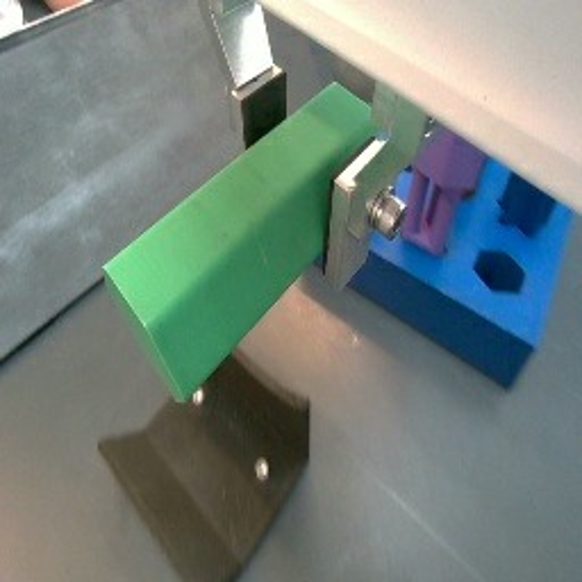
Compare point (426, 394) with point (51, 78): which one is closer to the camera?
point (426, 394)
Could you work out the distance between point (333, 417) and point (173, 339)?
around 232mm
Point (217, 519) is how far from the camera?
around 258mm
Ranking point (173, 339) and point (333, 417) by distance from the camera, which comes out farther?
point (333, 417)
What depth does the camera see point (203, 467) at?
around 278mm
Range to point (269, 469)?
around 275mm
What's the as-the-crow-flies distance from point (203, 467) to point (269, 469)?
around 52mm
